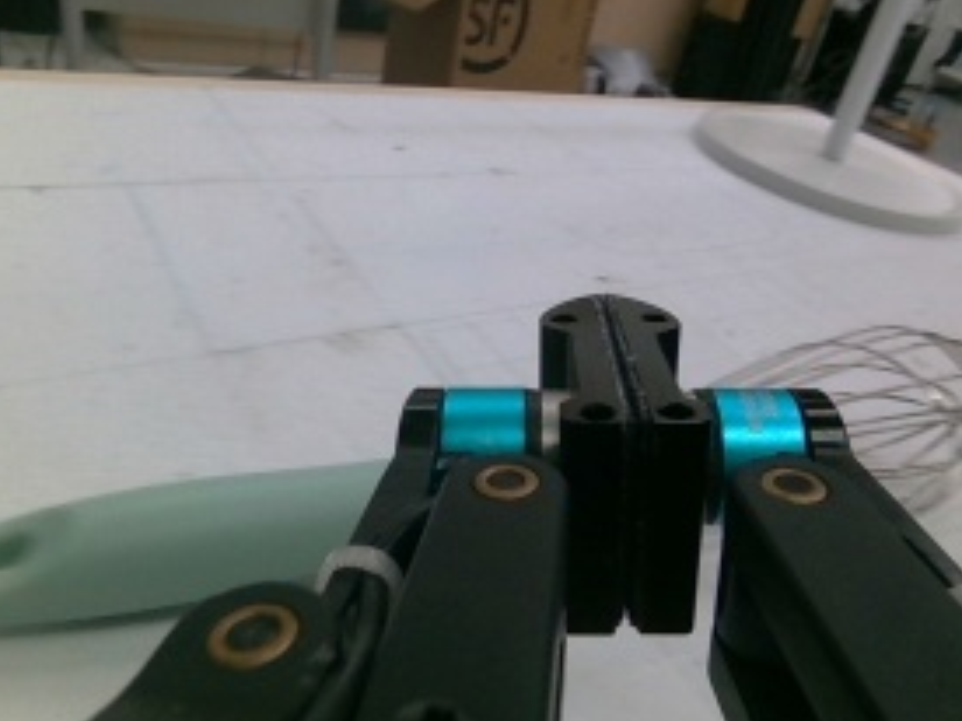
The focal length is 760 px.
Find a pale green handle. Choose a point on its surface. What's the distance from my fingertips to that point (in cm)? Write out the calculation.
Where the fingertips would meet: at (598, 368), depth ≈ 11.2 cm
Pale green handle: at (134, 551), depth ≈ 14.8 cm
Ahead = object depth - fingertip depth = 14.8 - 11.2 = 3.6 cm
Right of the fingertips ≈ -8.7 cm
Down from the fingertips ≈ 3.8 cm
Straight-line distance = sqrt(ahead^2 + right^2 + down^2) = sqrt(3.6^2 + (-8.7)^2 + 3.8^2) = 10.2 cm
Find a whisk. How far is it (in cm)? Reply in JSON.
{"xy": [907, 379], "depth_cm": 31.9}
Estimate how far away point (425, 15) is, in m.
1.86
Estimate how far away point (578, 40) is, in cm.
211.1
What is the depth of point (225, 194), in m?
0.32
